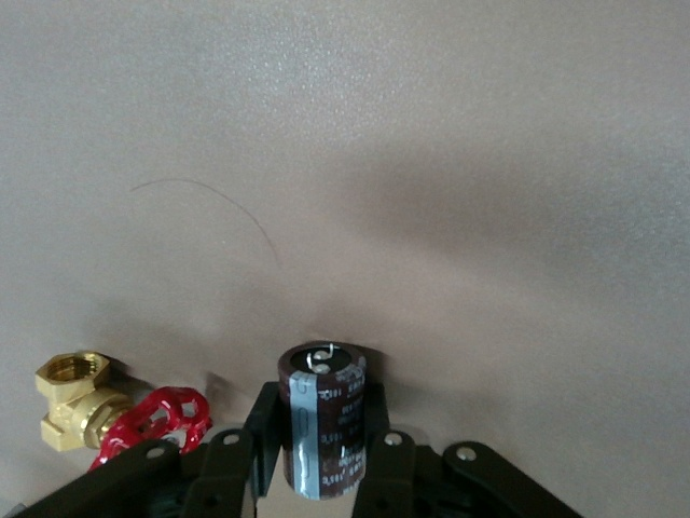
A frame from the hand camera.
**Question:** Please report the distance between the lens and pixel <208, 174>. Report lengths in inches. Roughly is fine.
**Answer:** About 6 in from the camera.

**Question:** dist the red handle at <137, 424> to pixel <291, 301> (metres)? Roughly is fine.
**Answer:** ~0.07 m

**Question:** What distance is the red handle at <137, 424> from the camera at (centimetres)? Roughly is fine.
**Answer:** 14 cm or so.

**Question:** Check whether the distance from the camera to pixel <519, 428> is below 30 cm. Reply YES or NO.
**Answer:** YES

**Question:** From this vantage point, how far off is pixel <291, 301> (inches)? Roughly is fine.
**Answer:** 6 in or so.

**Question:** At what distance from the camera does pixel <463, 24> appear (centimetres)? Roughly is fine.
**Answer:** Looks like 12 cm.

